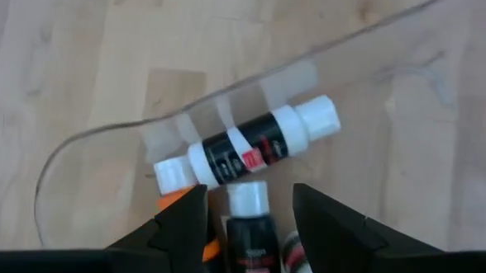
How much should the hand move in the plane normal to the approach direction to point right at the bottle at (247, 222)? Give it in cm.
right by 0.4 cm and down by 4.2 cm
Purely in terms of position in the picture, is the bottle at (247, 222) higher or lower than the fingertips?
lower
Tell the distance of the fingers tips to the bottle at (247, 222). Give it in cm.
5.7 cm
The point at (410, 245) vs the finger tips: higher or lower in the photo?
lower
